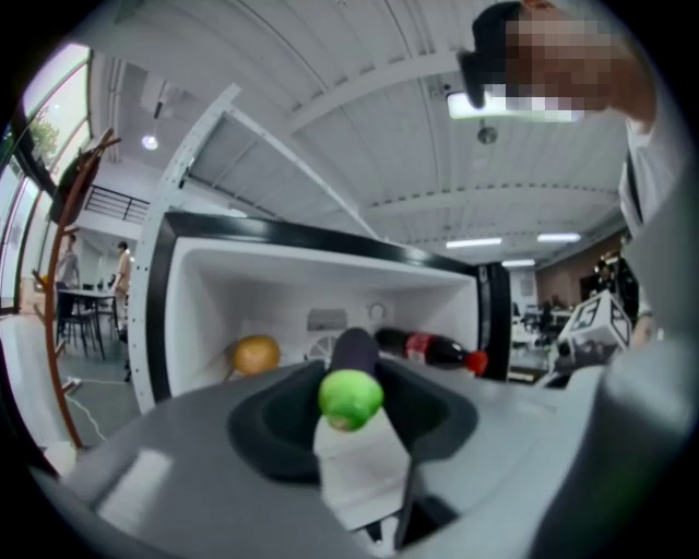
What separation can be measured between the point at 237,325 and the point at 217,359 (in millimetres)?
95

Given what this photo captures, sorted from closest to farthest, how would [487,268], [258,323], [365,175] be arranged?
1. [487,268]
2. [258,323]
3. [365,175]

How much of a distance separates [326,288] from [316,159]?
179.9 cm

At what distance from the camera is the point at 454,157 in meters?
1.508

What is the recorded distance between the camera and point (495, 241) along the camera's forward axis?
2.884 metres

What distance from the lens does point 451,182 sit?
76.66 inches

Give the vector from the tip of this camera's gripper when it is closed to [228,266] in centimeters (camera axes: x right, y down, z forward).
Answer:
(-12.5, -6.5, 2.7)

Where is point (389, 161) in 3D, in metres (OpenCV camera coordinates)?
(0.469, -1.448, 1.735)

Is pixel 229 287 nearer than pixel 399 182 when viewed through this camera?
Yes

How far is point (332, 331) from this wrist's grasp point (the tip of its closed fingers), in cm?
24.1

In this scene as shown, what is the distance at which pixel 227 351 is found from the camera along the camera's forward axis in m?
0.188

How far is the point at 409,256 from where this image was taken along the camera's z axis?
0.590 ft

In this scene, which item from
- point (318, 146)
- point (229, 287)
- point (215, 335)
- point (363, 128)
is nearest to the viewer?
point (215, 335)

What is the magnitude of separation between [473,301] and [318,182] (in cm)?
91.5

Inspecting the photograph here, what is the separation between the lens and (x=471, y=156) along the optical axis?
1427mm

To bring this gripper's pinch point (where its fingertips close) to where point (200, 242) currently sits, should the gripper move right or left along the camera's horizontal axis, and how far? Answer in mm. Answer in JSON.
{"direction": "left", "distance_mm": 124}

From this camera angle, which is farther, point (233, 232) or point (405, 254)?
point (405, 254)

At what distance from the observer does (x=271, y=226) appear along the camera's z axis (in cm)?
12.4

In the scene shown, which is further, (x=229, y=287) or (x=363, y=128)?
(x=363, y=128)

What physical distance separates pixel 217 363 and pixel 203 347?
0.046 meters

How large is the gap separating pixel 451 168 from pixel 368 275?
7.920ft

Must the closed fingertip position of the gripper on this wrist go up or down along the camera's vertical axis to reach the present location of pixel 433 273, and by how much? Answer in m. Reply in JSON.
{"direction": "up", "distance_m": 0.060}

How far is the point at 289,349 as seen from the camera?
0.296 metres

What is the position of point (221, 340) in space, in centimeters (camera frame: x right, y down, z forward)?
(-16.3, 7.7, 16.8)

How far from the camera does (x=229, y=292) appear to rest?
0.202m

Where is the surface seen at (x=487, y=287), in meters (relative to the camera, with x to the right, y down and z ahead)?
(0.223, 0.014, 0.224)

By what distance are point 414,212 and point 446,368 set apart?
3.103 metres
